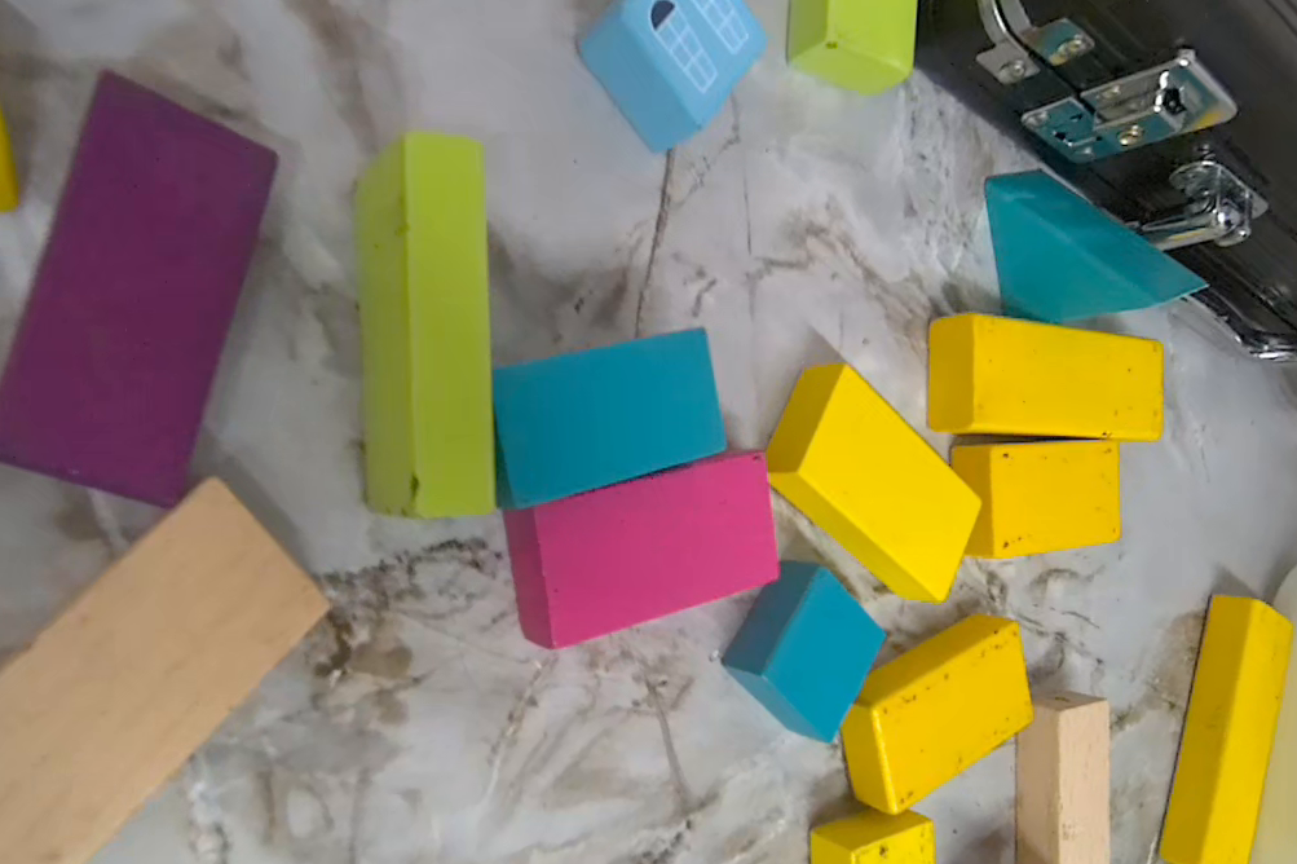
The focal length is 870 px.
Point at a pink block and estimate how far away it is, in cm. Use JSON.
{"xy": [632, 552], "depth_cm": 18.1}
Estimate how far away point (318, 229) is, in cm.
16.5
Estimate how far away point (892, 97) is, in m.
0.24
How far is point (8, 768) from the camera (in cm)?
13.0
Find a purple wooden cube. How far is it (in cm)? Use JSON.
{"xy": [98, 406], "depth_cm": 13.5}
